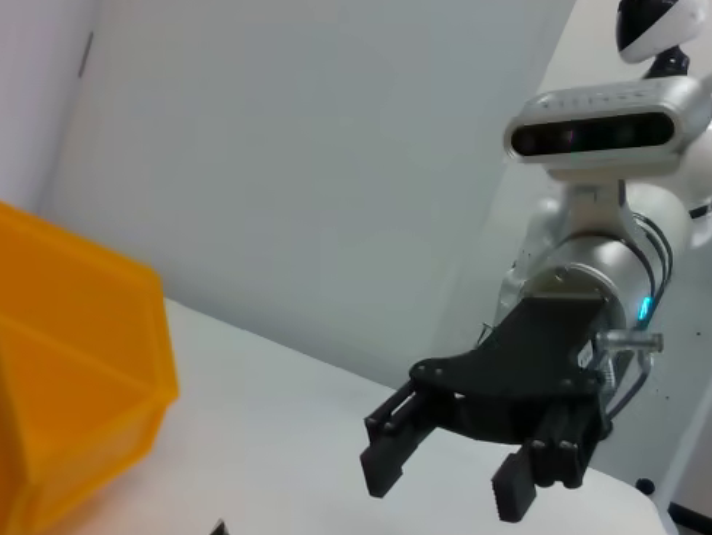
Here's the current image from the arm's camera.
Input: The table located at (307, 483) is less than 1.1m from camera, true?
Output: Yes.
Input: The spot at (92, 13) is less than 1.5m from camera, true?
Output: Yes.
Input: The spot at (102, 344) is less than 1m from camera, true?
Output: Yes.
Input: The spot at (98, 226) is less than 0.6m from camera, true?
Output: No.
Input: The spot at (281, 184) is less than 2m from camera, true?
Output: Yes.
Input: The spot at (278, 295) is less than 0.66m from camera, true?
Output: No.
